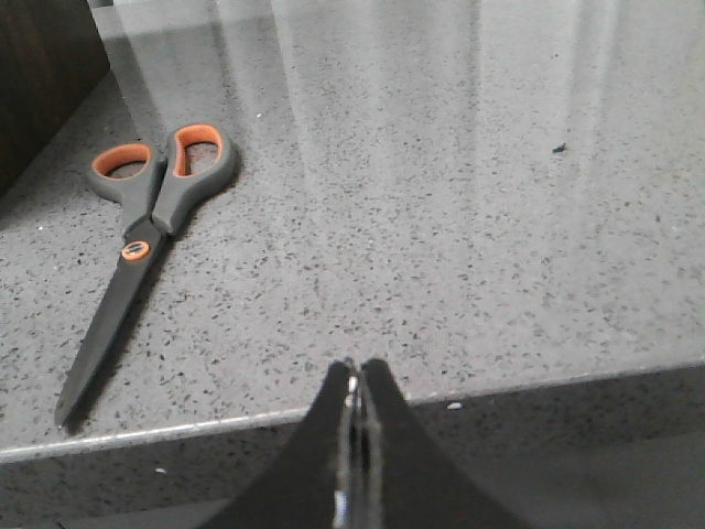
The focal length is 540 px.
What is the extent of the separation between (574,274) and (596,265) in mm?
10

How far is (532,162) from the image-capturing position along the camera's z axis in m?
0.265

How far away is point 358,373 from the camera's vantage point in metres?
0.109

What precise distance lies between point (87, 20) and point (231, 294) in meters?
0.330

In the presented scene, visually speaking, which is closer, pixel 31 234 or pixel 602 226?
pixel 602 226

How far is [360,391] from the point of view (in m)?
0.098

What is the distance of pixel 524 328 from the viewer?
0.180m

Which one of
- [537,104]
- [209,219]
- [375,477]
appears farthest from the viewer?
[537,104]

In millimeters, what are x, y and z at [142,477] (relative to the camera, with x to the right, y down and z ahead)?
(-67, 70, 170)

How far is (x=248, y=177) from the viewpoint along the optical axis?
0.283 m

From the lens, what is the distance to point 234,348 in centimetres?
18.7

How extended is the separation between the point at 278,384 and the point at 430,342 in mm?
52

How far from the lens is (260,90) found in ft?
1.260

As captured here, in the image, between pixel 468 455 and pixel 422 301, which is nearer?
pixel 468 455

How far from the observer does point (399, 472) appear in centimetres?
7.4

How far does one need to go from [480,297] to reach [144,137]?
24.3 cm

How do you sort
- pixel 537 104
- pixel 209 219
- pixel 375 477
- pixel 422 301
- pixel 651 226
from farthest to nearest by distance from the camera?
pixel 537 104, pixel 209 219, pixel 651 226, pixel 422 301, pixel 375 477

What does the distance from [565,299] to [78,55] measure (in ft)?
1.255

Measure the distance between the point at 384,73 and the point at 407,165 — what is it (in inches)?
5.45

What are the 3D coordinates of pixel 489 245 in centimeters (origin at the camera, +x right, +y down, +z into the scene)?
(5.3, -0.3, 21.7)

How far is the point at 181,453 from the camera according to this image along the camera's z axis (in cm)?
16.5

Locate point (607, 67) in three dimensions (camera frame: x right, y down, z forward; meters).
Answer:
(0.161, -0.119, 0.349)

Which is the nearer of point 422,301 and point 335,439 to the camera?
point 335,439
